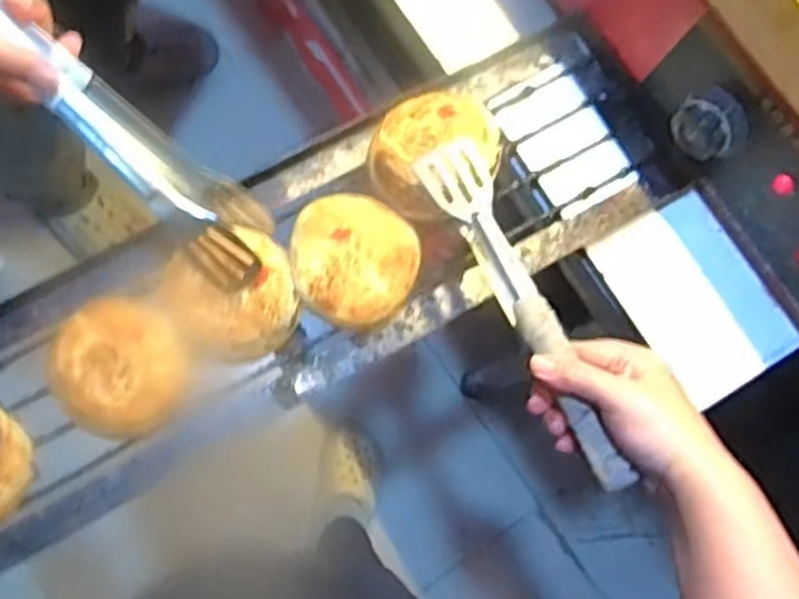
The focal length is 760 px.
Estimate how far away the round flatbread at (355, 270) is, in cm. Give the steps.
Edge pixels: (355, 193), (355, 331)
Actual span ~ 10.2 cm
Apparent span = 331 - 193 = 138 px
Depth = focal length * actual span / apparent span = 760 * 10.2 / 138 = 56.2 cm
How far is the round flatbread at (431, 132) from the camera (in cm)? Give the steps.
Edge pixels: (380, 196), (484, 106)
Actual span ~ 10.1 cm
Apparent span = sqrt((484 - 380)**2 + (196 - 106)**2) = 138 px
Depth = focal length * actual span / apparent span = 760 * 10.1 / 138 = 55.6 cm
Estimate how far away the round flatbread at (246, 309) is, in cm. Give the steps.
Edge pixels: (157, 295), (296, 295)
Actual span ~ 9.8 cm
Apparent span = 296 - 157 = 139 px
Depth = focal length * actual span / apparent span = 760 * 9.8 / 139 = 53.6 cm
